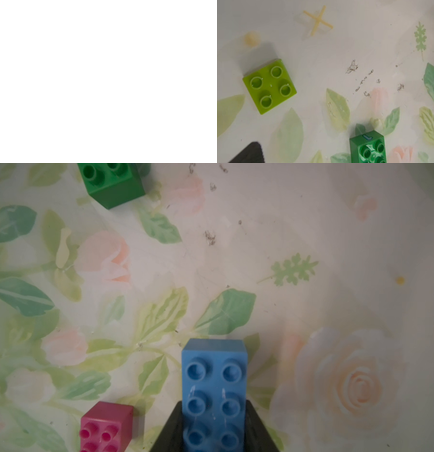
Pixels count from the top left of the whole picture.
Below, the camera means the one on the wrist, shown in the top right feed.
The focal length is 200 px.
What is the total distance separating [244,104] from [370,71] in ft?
0.418

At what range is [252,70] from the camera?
0.189 meters

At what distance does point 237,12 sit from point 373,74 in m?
0.148

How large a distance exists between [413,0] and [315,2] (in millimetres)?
135

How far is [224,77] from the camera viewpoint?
0.604 ft

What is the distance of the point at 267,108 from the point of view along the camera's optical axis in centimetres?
17.3

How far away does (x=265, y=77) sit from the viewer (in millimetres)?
175

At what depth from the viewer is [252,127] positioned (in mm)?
195

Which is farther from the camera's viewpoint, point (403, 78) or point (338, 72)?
point (403, 78)

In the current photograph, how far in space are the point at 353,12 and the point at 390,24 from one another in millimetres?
51

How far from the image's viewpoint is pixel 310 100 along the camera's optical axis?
0.209 m

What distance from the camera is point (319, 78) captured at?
0.209 metres

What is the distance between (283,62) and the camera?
0.197 m

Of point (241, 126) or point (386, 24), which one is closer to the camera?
point (241, 126)

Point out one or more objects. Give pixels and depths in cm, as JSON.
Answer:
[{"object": "square green plastic brick", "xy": [367, 157], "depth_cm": 20.9}, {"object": "lime square brick", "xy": [268, 85], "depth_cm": 17.6}]

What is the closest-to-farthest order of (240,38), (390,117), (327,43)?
(240,38) → (327,43) → (390,117)

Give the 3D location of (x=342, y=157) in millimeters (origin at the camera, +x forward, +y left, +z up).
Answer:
(226, -20, -72)

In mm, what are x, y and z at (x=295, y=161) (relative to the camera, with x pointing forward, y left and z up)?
(211, 25, -67)
